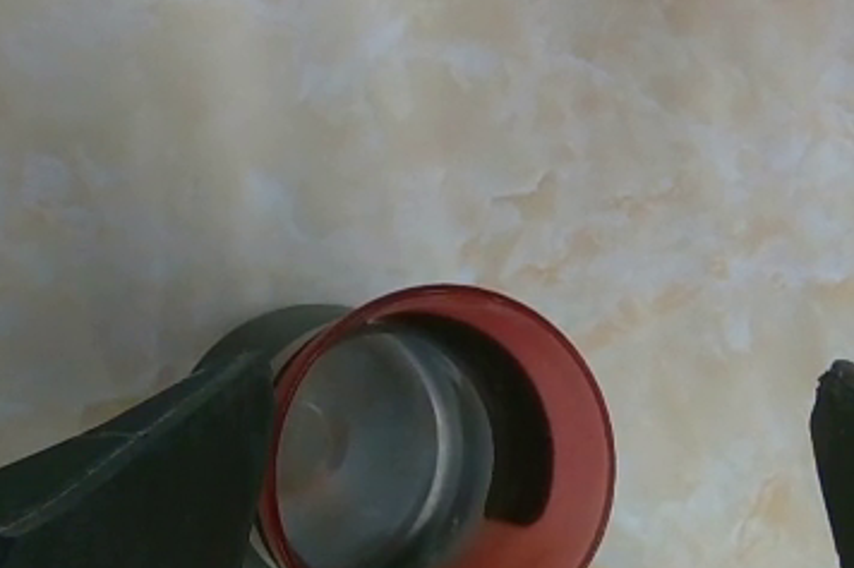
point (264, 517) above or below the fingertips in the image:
Below.
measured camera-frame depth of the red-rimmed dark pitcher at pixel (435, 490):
30.5 cm.
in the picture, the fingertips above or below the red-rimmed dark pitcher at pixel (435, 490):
Above.
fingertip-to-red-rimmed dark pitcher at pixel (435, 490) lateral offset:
Left 3.2 cm.
